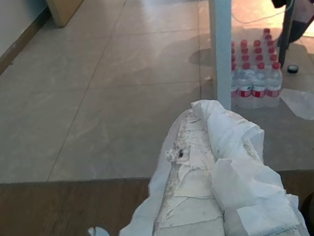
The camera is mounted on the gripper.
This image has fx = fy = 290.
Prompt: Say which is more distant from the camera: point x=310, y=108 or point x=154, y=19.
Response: point x=154, y=19

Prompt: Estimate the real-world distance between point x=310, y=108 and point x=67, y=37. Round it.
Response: 6 feet

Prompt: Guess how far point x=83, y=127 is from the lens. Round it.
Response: 4 feet

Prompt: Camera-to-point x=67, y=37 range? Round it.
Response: 7 feet

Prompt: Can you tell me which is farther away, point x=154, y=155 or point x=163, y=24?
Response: point x=163, y=24

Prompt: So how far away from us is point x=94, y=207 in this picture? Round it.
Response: 3 feet

